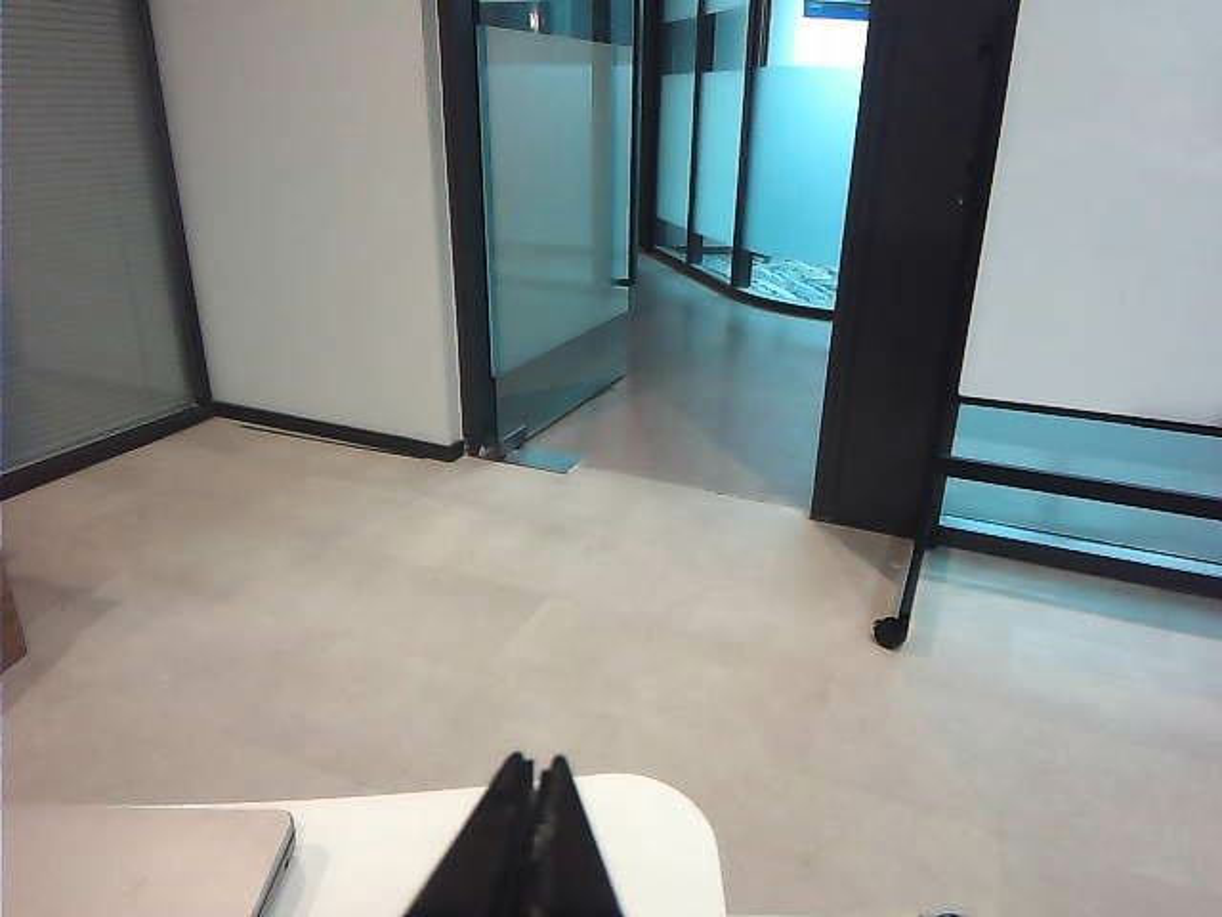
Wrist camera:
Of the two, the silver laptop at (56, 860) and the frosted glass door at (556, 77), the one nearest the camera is the silver laptop.
